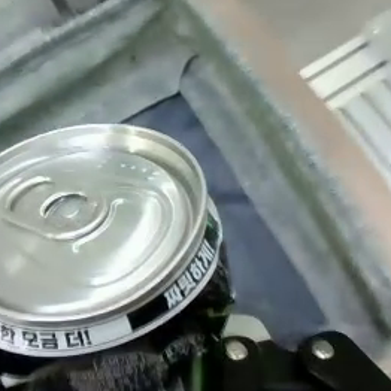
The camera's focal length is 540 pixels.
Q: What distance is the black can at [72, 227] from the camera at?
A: 0.105 m, roughly.
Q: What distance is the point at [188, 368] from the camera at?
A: 0.111 m, roughly.
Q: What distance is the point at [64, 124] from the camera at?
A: 0.393 m, roughly.
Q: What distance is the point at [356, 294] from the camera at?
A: 0.320 m, roughly.
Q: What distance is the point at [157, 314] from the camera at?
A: 0.095 m, roughly.
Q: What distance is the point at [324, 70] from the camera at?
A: 0.551 m, roughly.
